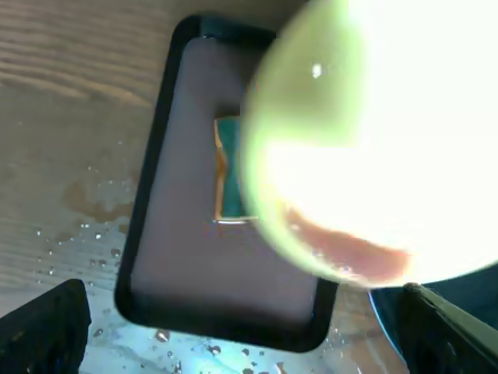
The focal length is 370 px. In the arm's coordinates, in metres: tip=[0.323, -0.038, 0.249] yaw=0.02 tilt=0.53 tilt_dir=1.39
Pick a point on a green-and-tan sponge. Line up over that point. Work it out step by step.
Green-and-tan sponge: at (231, 181)
Where the gripper would land: (210, 224)
Gap right in the picture ~ 0.018 m
Gap up in the picture ~ 0.040 m
Picture right, in the arm's axes = (cos(yaw), sin(yaw)) = (cos(0.02), sin(0.02)) = (1.000, 0.020)
Picture up, in the arm's axes = (-sin(yaw), cos(yaw)) = (-0.020, 1.000)
Move = gap right * picture right + gap up * picture up = 0.018 * (1.000, 0.020) + 0.040 * (-0.020, 1.000) = (0.017, 0.040) m
New position = tip + move = (0.323, -0.038) + (0.017, 0.040) = (0.340, 0.002) m
Distance to move = sqrt(0.017**2 + 0.040**2) = 0.043 m
Lined up already (within 0.02 m)? 0.043 >= 0.02, so no
